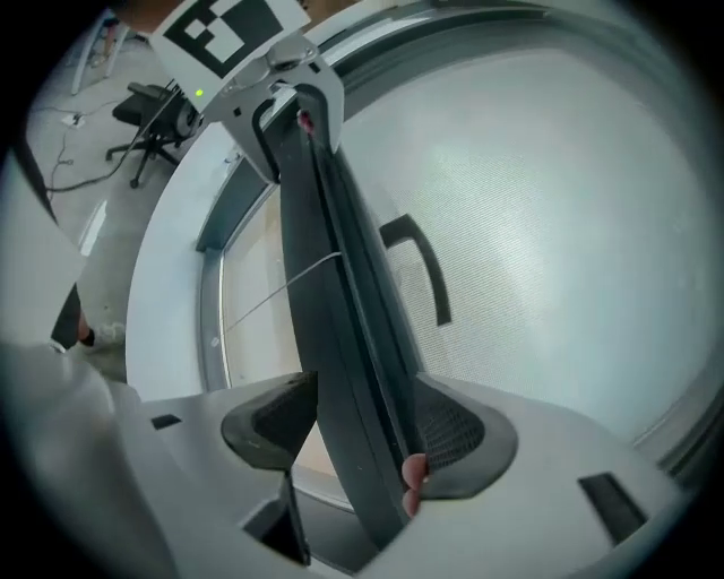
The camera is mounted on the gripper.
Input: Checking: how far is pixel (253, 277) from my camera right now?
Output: Maybe 45.3 centimetres.
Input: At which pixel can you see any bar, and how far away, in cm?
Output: (338, 293), 15.1 centimetres
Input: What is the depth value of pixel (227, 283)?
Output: 54.3 centimetres.
